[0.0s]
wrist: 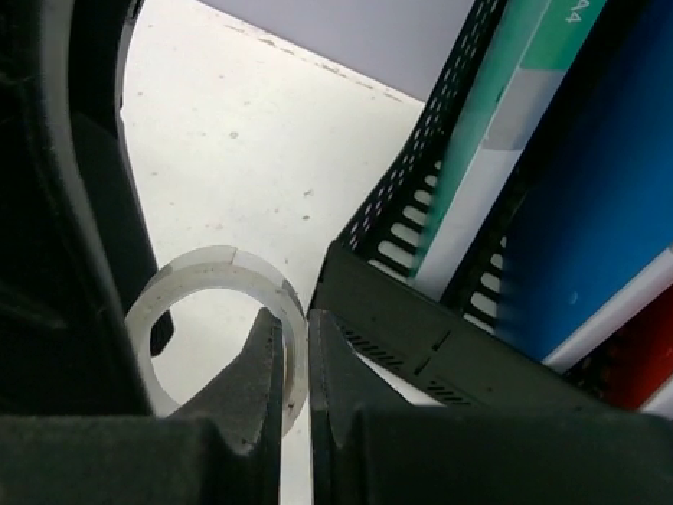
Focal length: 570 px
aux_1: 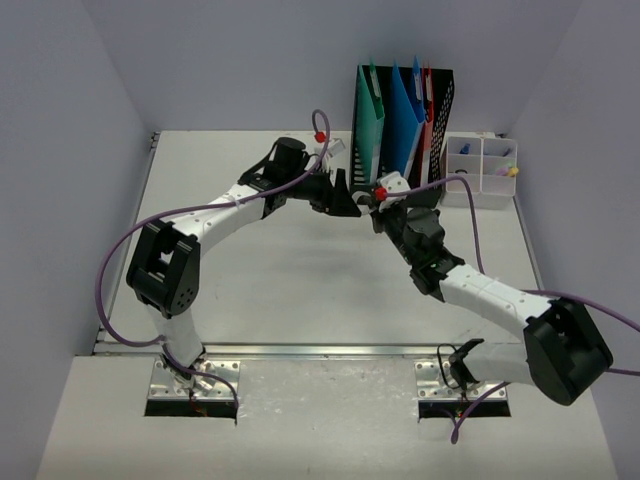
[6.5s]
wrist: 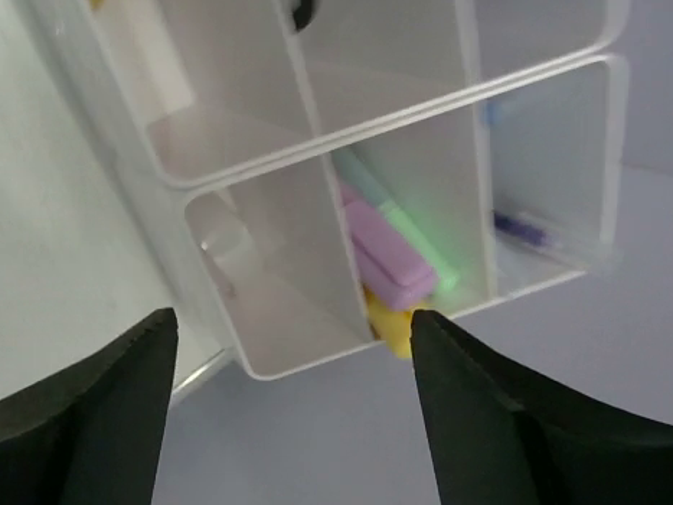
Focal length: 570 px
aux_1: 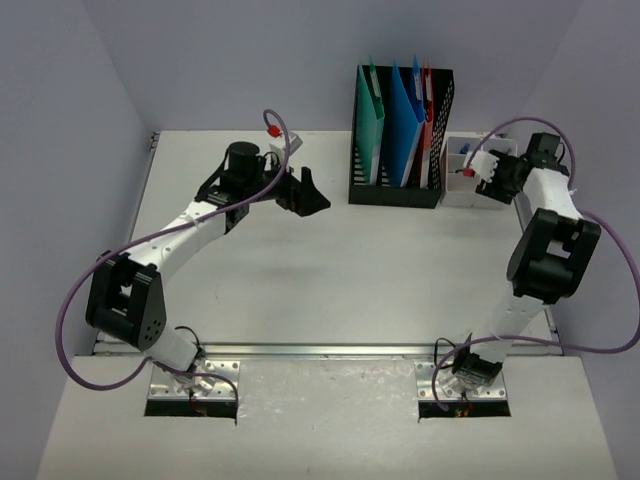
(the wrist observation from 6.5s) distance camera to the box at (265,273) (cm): 28.8
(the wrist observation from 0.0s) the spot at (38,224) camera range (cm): 10.5
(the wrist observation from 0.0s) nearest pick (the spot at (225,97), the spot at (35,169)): spot at (35,169)
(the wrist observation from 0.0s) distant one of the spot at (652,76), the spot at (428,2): spot at (428,2)
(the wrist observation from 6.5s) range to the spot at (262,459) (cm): 30.3
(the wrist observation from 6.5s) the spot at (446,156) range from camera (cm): 21.4
